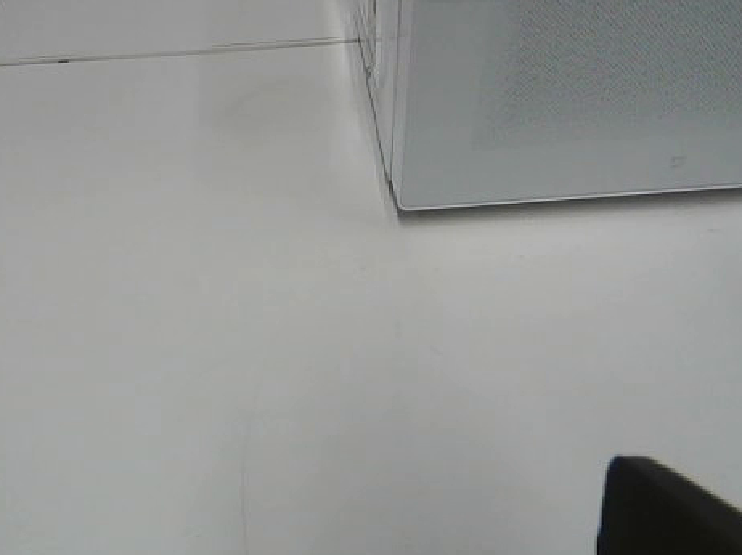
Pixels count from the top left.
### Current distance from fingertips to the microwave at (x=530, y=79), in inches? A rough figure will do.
15 inches

